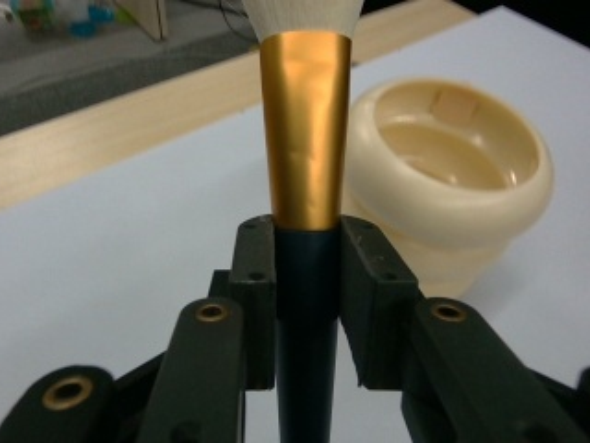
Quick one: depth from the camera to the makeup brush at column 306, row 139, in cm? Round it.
about 9 cm
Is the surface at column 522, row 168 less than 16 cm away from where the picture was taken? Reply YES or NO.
NO
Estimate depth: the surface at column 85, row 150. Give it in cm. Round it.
about 32 cm
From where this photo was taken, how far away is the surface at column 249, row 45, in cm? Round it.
about 165 cm
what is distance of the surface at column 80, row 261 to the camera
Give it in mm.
about 236 mm
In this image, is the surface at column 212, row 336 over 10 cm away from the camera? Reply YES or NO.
NO
